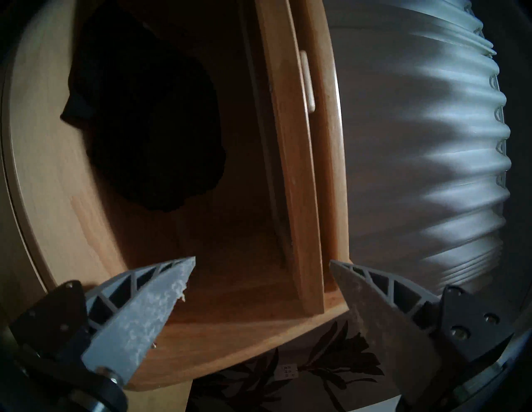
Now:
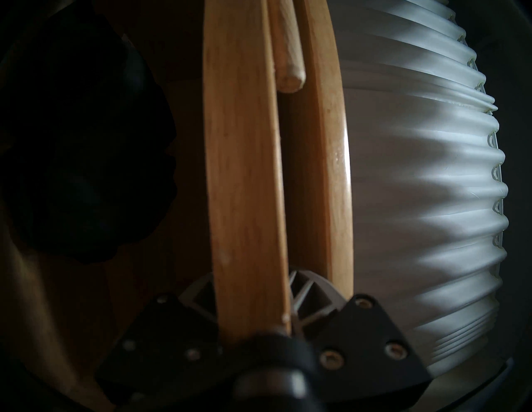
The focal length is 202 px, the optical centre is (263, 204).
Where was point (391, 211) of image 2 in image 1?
[396, 150]
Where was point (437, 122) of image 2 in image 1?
[439, 61]
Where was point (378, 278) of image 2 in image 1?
[384, 213]
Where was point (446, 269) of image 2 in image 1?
[450, 205]
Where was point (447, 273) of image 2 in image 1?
[451, 209]
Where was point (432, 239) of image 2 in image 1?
[437, 176]
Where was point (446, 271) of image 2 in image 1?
[450, 207]
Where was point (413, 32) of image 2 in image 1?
out of view
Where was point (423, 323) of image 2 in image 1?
[427, 255]
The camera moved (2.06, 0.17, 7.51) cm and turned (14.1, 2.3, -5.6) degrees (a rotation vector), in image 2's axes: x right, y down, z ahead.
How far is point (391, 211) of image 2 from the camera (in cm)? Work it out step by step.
Match in image 1: (396, 150)
Lens distortion: too large to triangulate
Depth by eye: about 101.5 cm
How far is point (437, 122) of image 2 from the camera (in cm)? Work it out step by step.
Match in image 1: (439, 61)
Lens distortion: too large to triangulate
Depth by eye: about 101.8 cm
